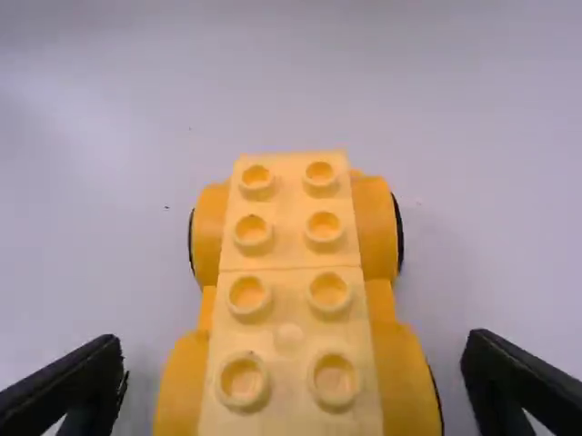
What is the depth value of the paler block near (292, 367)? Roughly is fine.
~64 millimeters

